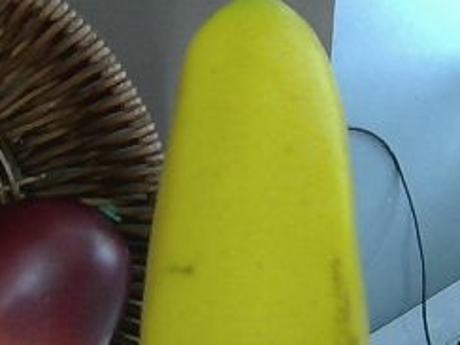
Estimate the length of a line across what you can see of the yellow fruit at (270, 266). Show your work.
Physical size ≈ 3.6 cm
Opposite edges: (147, 266), (359, 266)
Apparent size = 359 − 147 = 212 px
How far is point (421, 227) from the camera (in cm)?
131.4
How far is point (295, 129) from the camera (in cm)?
15.7
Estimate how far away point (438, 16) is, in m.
1.268
